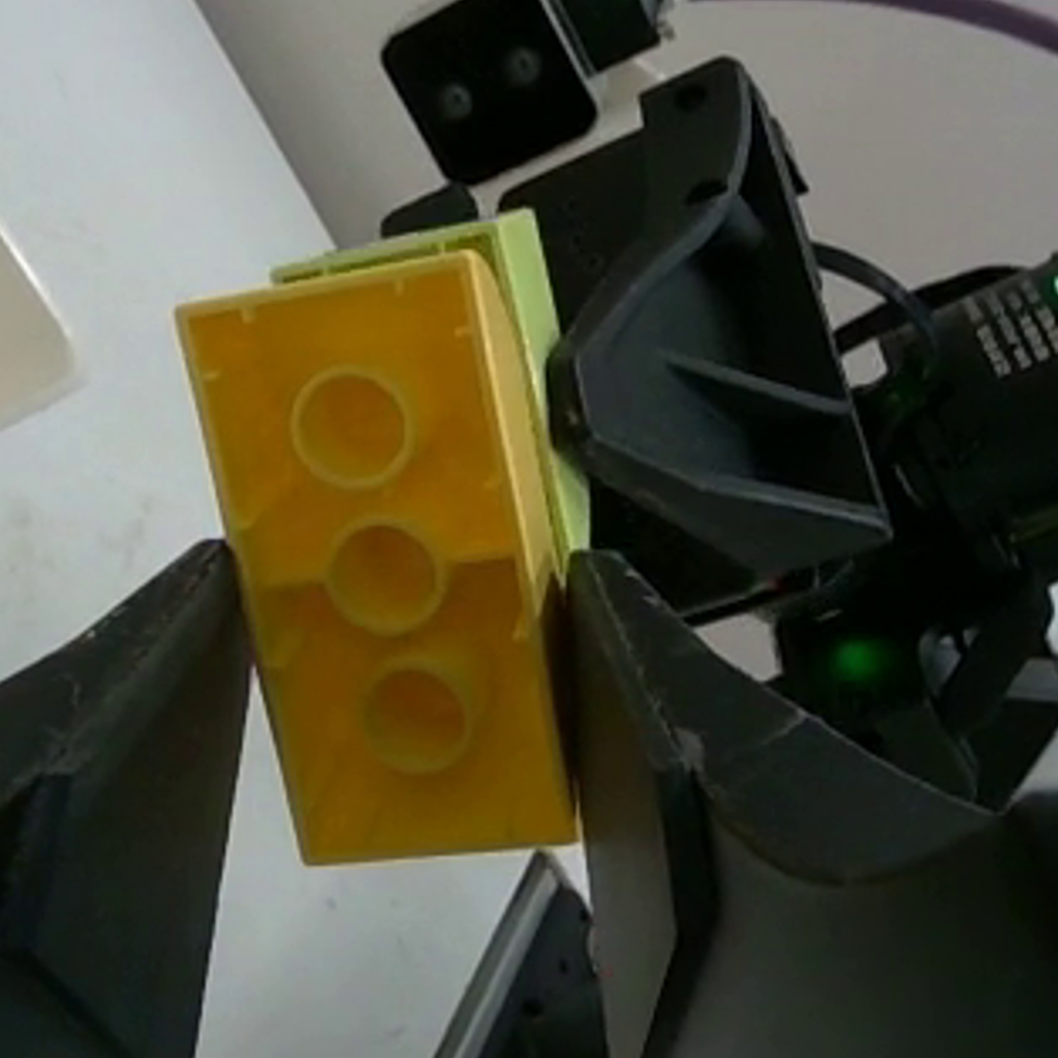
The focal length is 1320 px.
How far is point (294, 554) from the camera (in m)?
0.136
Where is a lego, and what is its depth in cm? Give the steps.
Position in the image: (362, 395)
Endpoints: (335, 269), (470, 850)
Span in pixels = sqrt((470 - 335)^2 + (850 - 269)^2) = 596 px
Actual span ≈ 6.1 cm
Depth = focal length * actual span / span in pixels = 1320 * 6.1 / 596 = 13.5 cm
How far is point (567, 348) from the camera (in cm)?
17.7
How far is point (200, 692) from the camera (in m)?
0.112
